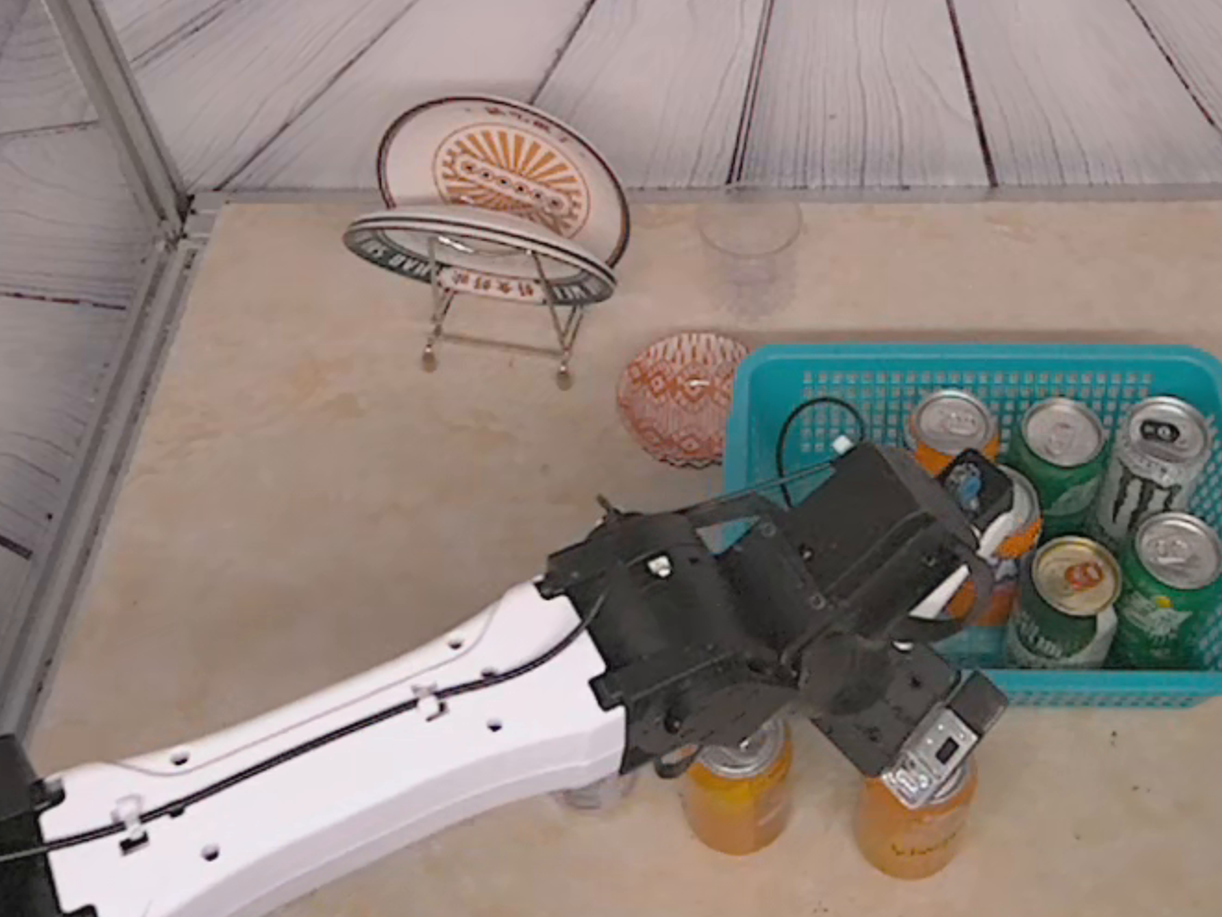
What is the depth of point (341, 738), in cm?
45.4
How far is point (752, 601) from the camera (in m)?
0.55
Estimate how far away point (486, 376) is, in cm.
111.7
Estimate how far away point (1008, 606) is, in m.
0.90
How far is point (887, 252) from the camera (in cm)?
121.1
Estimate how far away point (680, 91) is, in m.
1.18
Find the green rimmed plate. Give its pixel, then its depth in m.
(454, 249), 1.026 m
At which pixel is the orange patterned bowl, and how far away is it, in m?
(673, 389), 1.073 m
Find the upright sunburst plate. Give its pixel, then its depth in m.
(482, 154), 1.055 m
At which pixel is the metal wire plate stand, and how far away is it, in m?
(536, 301), 1.087 m
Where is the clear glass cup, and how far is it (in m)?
(756, 234), 1.091 m
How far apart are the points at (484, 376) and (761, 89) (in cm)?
33.2
